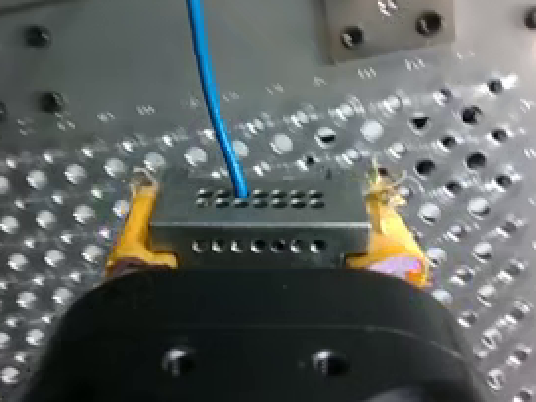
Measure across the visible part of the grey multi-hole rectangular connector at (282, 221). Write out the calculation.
Actual size: about 4.3 cm
Endpoints: (151, 221), (368, 221)
Size in pixels = 368 - 151 = 217 px
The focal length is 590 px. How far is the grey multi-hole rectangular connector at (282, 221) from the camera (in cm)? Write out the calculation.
Depth = focal length * actual size / size in pixels = 590 * 4.3 / 217 = 11.7 cm
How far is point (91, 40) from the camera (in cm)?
26.9
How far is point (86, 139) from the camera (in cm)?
27.9
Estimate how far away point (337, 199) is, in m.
0.121
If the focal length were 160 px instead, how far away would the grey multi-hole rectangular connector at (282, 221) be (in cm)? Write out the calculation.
Depth = focal length * actual size / size in pixels = 160 * 4.3 / 217 = 3.2 cm
